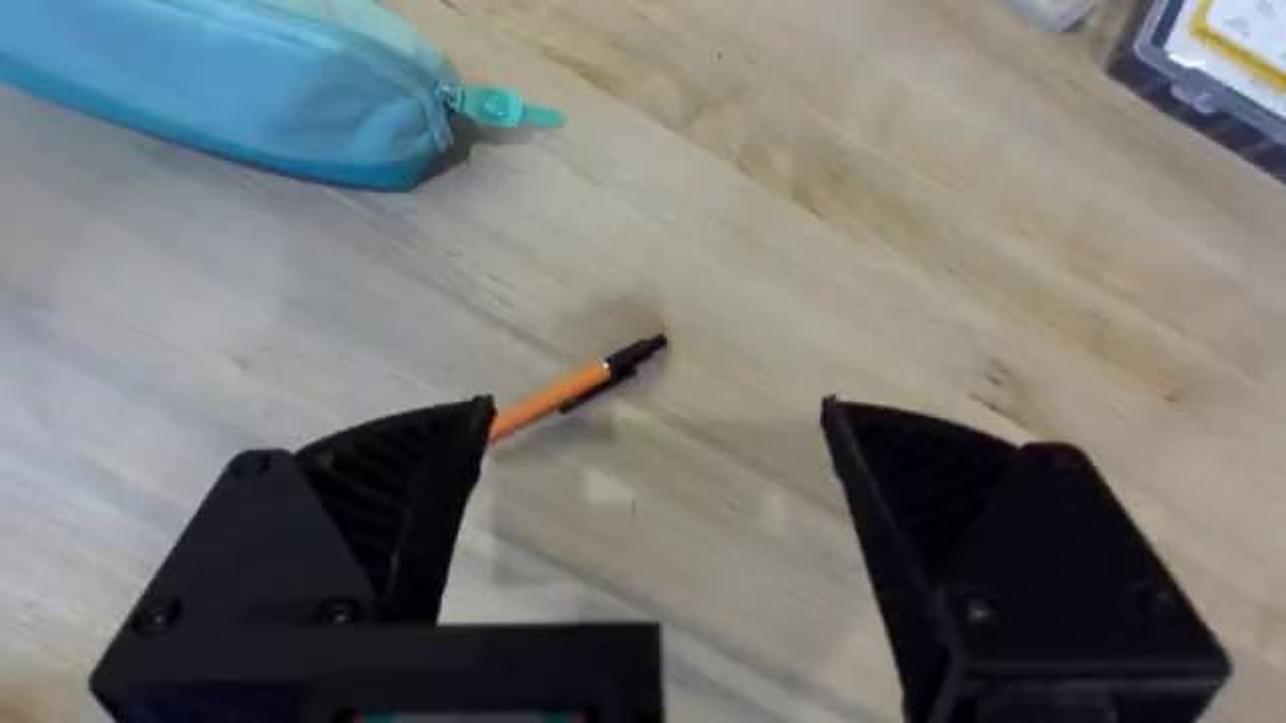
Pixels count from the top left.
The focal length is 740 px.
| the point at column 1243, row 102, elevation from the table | 33 mm |
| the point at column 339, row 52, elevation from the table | 88 mm |
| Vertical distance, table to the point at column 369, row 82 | 72 mm |
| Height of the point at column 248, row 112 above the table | 53 mm |
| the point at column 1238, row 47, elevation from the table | 36 mm |
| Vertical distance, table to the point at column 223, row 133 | 34 mm |
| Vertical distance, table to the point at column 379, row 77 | 74 mm |
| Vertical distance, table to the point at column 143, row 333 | 0 mm |
